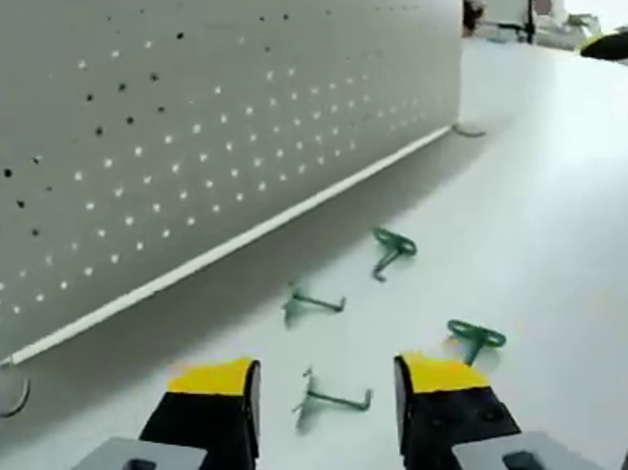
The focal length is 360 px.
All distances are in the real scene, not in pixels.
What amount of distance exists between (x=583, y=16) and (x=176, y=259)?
13.753ft

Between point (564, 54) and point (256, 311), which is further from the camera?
point (564, 54)

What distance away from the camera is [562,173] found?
0.404m

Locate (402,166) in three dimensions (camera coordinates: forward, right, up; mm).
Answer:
(457, 116, 89)

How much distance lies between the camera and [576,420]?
6.45 inches

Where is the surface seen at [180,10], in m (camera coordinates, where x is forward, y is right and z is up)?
(0.216, -0.102, 0.163)

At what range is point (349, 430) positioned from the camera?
0.642 feet

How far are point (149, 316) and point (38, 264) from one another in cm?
10.6

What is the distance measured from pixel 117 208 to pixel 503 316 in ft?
1.022

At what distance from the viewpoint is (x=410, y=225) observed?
35.5cm

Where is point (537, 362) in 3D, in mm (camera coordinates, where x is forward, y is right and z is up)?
(208, 155, -96)

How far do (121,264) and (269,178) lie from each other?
0.163 meters

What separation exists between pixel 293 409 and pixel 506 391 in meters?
0.138

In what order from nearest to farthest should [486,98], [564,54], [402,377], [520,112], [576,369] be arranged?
[402,377], [576,369], [520,112], [486,98], [564,54]

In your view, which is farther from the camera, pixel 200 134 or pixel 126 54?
pixel 200 134

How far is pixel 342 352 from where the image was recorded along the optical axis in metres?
0.244

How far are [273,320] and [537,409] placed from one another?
20.3 centimetres

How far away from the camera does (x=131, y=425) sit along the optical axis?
0.199 m

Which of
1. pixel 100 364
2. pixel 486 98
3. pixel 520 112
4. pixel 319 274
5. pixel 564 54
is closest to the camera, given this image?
pixel 100 364

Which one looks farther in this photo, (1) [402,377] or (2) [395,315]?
(2) [395,315]

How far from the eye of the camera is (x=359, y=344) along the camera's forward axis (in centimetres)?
24.9

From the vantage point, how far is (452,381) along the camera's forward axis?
9.0 cm

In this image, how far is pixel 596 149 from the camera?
1.473 feet
